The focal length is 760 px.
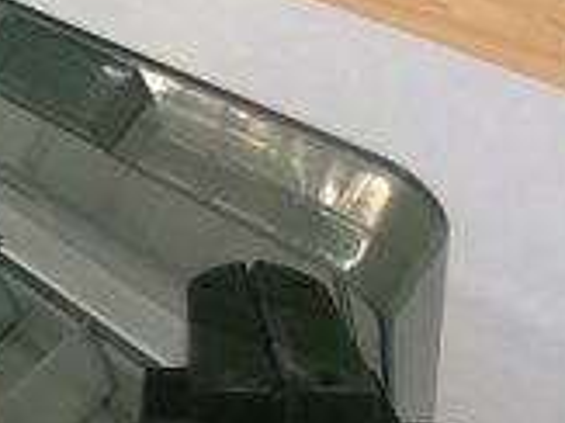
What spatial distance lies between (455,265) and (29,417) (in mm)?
154

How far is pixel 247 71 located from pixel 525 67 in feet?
0.419

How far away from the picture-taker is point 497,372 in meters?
0.245

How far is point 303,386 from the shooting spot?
0.253 feet

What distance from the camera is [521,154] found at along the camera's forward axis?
1.008 ft

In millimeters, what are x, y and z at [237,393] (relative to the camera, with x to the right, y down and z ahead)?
(-5, 19, 77)

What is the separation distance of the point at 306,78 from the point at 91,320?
173 millimetres

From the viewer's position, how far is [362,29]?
36.3 centimetres

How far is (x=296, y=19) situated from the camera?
0.371 meters

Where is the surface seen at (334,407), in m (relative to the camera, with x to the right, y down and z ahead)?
(0.005, 0.020, 0.077)

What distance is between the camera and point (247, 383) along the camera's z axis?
0.078 m

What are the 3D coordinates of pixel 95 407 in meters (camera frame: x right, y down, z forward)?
(-0.060, 0.063, 0.232)

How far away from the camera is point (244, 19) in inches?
14.73

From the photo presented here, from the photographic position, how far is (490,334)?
254 mm

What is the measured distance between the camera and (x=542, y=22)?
391mm
